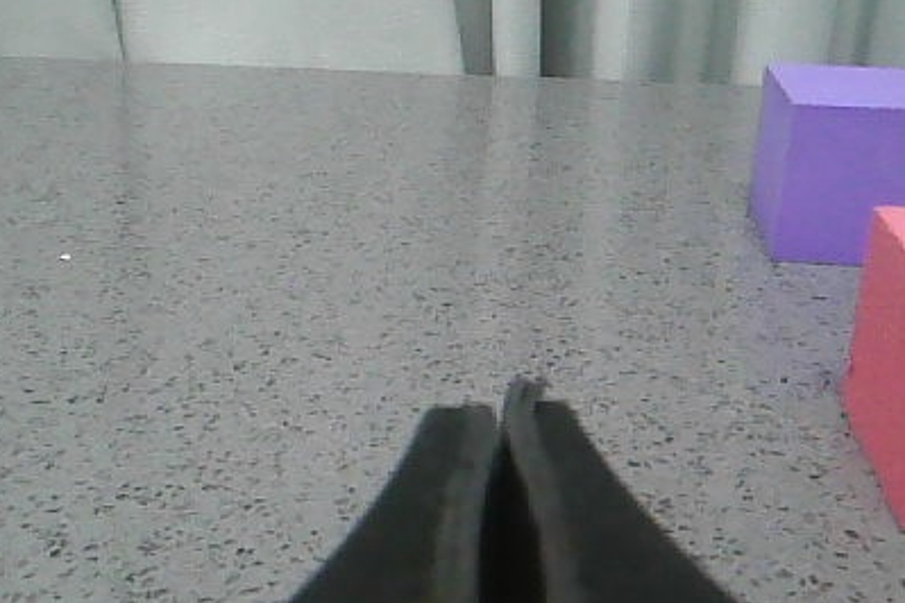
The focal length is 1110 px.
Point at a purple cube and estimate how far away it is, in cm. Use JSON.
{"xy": [858, 139], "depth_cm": 38.3}
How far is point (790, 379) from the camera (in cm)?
32.1
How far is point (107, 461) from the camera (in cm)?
27.5
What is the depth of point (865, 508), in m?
0.265
